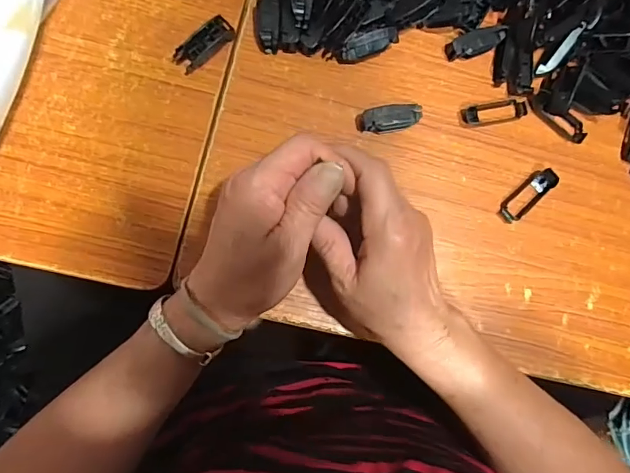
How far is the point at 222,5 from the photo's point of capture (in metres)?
0.36

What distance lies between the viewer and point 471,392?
28.5cm

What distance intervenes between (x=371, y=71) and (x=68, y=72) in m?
0.23

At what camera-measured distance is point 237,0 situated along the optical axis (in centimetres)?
36.7

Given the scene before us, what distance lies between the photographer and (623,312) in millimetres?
360

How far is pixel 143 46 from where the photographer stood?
360 millimetres

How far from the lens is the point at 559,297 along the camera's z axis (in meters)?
0.36

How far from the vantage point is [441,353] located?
0.926 feet

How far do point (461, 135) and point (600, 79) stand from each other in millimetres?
122

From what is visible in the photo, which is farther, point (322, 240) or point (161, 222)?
point (161, 222)

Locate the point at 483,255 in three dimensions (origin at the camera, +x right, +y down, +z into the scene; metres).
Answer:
(0.139, 0.016, 0.360)

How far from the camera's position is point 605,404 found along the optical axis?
0.62 metres

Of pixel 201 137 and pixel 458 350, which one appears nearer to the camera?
pixel 458 350

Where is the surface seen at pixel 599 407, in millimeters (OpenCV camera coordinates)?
(414, 249, 626)

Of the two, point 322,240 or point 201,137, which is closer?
point 322,240

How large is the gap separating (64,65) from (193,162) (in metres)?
0.12

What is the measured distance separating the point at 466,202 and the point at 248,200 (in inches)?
7.87

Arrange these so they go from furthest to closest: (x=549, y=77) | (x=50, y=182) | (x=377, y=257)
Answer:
(x=549, y=77) > (x=50, y=182) > (x=377, y=257)

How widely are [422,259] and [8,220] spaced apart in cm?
29.8

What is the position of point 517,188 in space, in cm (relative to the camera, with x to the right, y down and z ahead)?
(17.1, -4.0, 36.7)

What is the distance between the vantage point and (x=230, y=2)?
0.37 meters

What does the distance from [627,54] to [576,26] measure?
4.9 cm

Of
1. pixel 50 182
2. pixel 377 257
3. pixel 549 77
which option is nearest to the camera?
pixel 377 257
